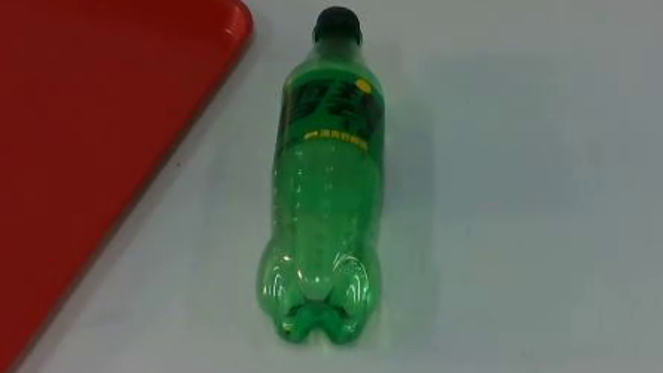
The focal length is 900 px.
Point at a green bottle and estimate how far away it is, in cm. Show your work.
Position in the image: (320, 274)
Edge pixels: (274, 173), (381, 176)
Span in the image = sqrt((381 - 274)^2 + (176 - 173)^2) = 107 px
Actual span: about 5.7 cm
Distance = focal length * actual span / span in the image = 900 * 5.7 / 107 = 47.9 cm
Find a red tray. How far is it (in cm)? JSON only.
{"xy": [79, 52], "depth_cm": 62.6}
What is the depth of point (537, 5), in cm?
65.2
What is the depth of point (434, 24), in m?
0.640
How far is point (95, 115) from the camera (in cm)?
58.3
